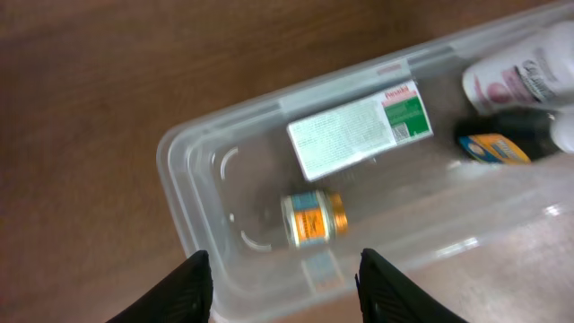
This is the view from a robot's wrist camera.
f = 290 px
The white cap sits 0.212 m from the gripper's fingertips.
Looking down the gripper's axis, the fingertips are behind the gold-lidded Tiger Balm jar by 0.127 m.
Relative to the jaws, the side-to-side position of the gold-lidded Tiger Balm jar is 0.023 m right.
